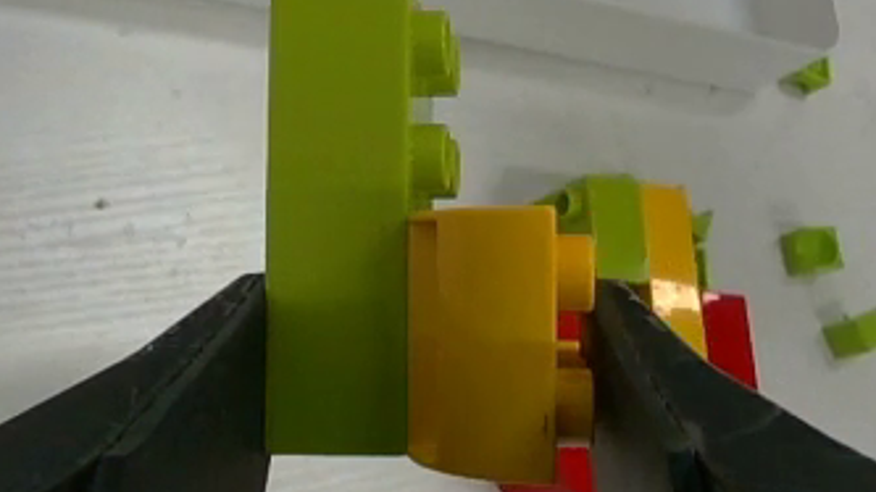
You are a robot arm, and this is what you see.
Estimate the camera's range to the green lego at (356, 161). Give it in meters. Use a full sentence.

In this image, the depth of the green lego at (356, 161) is roughly 0.134 meters.

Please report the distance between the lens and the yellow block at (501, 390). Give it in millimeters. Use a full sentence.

The distance from the camera to the yellow block at (501, 390) is 120 millimeters.

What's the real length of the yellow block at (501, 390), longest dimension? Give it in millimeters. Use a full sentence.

The actual length of the yellow block at (501, 390) is close to 32 millimeters.

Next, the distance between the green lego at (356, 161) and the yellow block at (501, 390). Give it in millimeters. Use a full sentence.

Taking depth into account, the green lego at (356, 161) and the yellow block at (501, 390) are 36 millimeters apart.

